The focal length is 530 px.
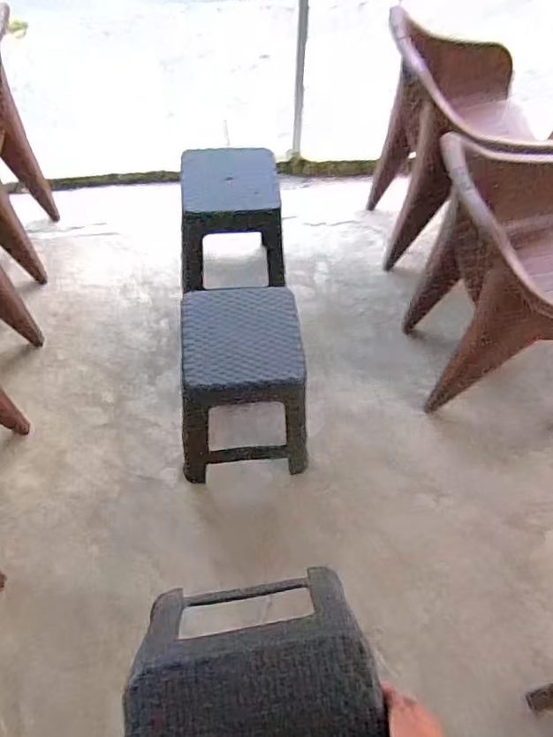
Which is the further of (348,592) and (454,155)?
(348,592)

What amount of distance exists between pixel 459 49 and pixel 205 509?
5.596ft

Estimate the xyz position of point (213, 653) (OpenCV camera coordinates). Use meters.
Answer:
(-0.072, 0.325, 0.606)

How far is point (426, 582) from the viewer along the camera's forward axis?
139.8 centimetres

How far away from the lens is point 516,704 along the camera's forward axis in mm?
1246

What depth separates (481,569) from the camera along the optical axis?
141.7 cm

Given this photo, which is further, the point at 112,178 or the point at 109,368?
the point at 112,178

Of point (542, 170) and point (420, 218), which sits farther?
point (420, 218)

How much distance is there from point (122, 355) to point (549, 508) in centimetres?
138.3

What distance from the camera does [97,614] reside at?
1.34m

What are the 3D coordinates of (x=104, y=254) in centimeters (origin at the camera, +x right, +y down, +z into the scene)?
(-61.0, -40.6, 188.4)

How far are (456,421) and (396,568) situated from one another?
0.49 m

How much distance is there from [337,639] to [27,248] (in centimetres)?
161.4

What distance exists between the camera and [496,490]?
1532 millimetres

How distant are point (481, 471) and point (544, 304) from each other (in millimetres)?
612

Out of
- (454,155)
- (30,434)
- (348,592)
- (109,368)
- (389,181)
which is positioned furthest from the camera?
(389,181)

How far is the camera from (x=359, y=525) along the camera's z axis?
1.48 meters

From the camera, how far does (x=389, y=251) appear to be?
76.89 inches

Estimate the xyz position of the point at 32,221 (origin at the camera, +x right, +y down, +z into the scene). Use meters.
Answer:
(-0.896, -0.540, 1.947)

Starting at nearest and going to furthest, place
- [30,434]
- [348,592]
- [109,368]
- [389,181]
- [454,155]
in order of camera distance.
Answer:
1. [454,155]
2. [348,592]
3. [30,434]
4. [109,368]
5. [389,181]

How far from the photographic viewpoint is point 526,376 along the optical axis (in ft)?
5.48

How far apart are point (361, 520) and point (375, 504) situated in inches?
2.54

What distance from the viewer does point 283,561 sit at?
1.40m
